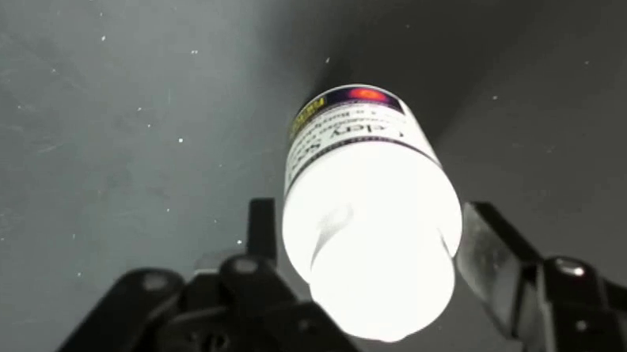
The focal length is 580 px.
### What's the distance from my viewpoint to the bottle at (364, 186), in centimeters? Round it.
17 centimeters

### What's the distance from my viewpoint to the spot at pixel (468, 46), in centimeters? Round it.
24 centimeters

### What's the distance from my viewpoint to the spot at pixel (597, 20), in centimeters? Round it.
23 centimeters

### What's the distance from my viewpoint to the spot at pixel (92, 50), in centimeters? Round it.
23 centimeters

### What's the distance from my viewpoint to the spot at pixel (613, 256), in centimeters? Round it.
28 centimeters

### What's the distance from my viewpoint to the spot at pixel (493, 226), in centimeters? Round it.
15 centimeters

